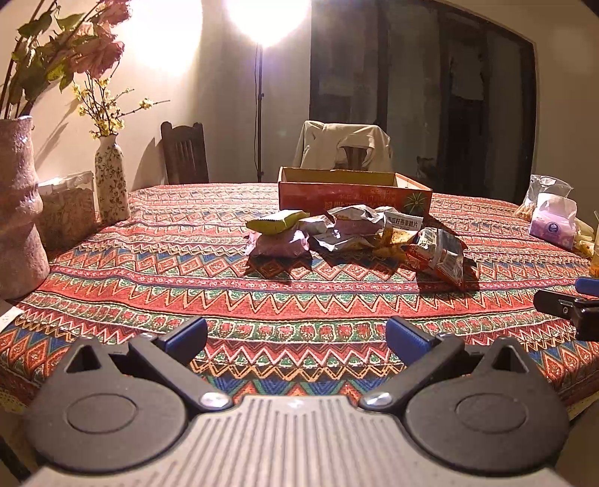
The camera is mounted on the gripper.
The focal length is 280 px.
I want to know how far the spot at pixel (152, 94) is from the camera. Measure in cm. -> 77 centimetres, roughly.
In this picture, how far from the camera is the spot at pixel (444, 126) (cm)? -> Roughly 199 centimetres.
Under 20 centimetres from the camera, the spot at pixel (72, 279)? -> No
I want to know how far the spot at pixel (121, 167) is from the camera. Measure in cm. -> 49 centimetres from the camera.
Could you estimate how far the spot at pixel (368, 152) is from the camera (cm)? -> Estimated at 139 centimetres.
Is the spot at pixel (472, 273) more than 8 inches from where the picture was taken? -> Yes
